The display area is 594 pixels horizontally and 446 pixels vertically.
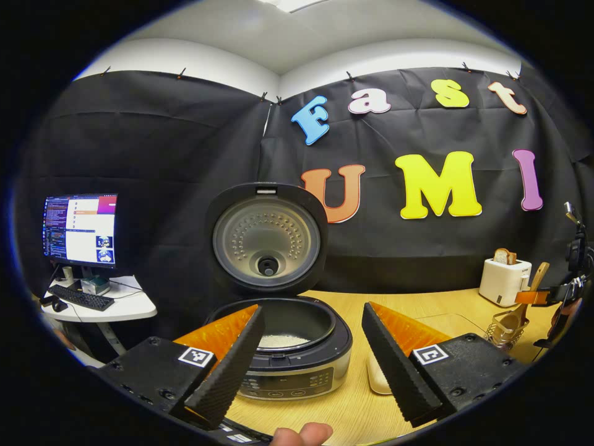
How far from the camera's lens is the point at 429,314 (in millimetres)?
434

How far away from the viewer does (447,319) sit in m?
0.376

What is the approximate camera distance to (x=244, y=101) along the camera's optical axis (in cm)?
102.7

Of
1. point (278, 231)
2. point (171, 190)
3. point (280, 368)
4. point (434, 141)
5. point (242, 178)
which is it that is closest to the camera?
point (280, 368)

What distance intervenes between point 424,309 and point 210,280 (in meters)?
0.950

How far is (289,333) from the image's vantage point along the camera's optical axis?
1.232 ft

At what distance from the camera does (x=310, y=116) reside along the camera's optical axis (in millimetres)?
976

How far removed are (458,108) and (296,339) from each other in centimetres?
110.8

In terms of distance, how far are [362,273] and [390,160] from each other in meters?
0.540

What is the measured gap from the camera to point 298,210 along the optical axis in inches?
12.49

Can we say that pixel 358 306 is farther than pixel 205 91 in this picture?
No

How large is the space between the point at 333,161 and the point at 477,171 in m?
0.645

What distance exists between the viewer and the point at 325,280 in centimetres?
83.4

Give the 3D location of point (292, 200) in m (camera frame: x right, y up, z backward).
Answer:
(-0.007, 0.040, -0.305)

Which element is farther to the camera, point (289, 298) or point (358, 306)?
point (358, 306)

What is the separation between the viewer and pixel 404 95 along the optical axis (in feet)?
2.120

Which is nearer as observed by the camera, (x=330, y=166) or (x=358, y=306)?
(x=358, y=306)

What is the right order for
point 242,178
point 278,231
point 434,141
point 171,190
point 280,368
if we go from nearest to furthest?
point 280,368
point 278,231
point 434,141
point 171,190
point 242,178

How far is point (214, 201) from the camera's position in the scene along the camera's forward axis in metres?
0.283

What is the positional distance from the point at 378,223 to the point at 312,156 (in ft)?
1.673

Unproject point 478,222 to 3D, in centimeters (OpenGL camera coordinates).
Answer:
(65.0, 0.4, -48.1)

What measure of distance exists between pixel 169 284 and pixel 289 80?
2014mm

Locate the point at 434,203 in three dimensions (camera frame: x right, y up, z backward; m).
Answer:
(0.500, 0.084, -0.586)
